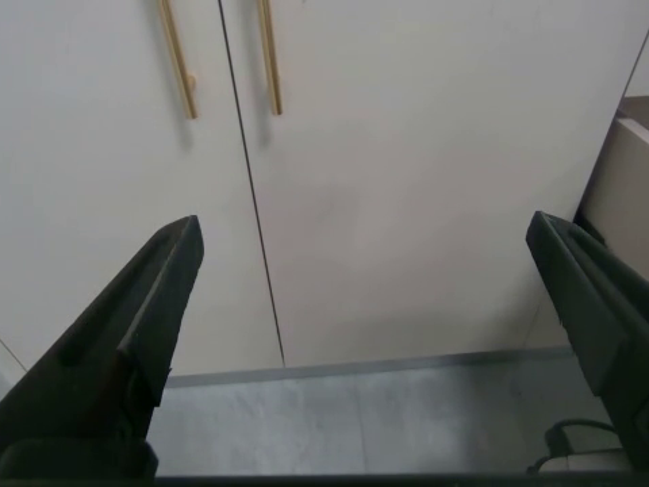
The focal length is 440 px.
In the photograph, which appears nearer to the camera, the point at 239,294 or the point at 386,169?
the point at 386,169

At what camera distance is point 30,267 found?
0.547 m

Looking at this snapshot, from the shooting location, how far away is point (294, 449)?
0.742m

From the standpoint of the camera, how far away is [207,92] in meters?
0.424

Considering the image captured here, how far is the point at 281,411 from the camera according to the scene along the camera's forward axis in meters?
0.784

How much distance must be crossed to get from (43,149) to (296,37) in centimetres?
27.5

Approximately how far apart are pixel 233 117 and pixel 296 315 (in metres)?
0.313

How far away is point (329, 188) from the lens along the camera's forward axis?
50.6 centimetres

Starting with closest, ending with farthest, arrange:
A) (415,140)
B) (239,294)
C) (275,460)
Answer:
(415,140)
(239,294)
(275,460)

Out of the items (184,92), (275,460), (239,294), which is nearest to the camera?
(184,92)

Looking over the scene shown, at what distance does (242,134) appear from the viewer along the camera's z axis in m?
0.458

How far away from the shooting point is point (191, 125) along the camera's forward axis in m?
0.443

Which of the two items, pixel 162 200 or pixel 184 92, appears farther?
pixel 162 200

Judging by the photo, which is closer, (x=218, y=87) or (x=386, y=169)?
(x=218, y=87)

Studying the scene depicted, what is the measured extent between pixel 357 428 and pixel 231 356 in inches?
10.04

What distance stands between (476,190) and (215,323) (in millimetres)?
402

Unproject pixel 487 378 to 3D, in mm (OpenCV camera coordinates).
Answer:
(301, 249, 812)

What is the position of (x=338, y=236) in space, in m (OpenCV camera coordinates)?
(0.017, -0.009, 0.553)

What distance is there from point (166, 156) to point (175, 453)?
1.747 ft

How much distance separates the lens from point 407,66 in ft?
1.386

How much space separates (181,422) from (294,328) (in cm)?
30.0

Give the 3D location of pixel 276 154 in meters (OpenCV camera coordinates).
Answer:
(-0.051, -0.093, 0.472)

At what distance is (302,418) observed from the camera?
30.53 inches
